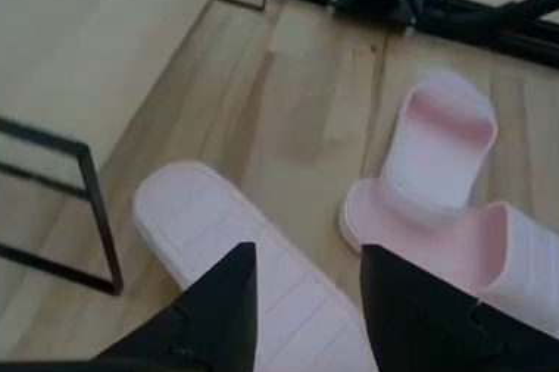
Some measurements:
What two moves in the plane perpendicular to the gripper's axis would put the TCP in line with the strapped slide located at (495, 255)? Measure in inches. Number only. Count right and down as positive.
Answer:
7.1, 5.2
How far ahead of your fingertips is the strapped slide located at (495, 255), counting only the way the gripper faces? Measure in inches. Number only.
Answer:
10.2
